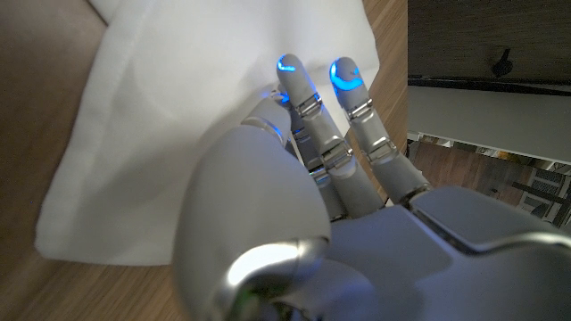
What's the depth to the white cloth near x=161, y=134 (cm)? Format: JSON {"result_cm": 11.9}
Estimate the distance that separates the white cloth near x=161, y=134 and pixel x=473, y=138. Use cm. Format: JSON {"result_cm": 167.5}
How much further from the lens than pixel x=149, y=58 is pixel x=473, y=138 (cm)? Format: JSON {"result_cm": 112.7}
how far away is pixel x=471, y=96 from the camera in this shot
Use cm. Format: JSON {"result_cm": 140.6}
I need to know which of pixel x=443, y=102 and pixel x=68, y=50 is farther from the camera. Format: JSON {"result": "pixel x=443, y=102"}
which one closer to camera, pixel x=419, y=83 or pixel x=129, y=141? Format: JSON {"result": "pixel x=129, y=141"}
